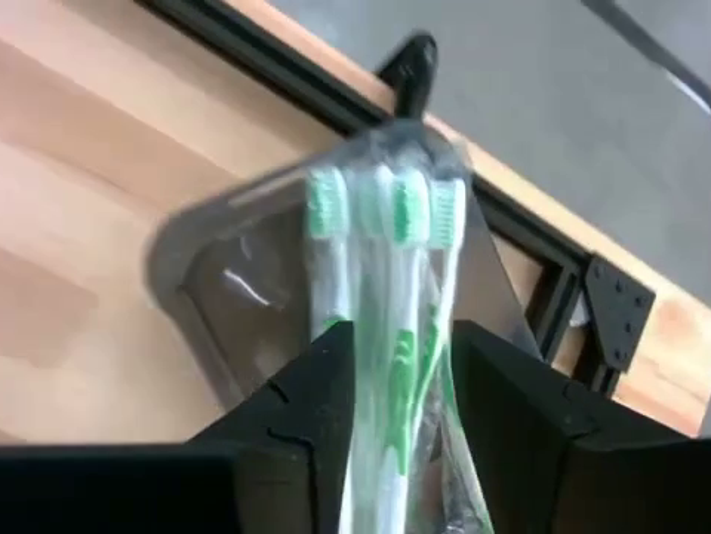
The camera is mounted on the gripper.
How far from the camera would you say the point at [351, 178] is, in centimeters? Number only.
19.9
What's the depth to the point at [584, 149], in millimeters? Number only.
1391
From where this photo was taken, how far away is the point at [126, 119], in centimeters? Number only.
24.8
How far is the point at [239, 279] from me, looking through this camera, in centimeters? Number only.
26.3
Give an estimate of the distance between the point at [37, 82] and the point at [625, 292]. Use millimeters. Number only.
358
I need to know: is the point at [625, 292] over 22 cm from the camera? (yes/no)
Yes.
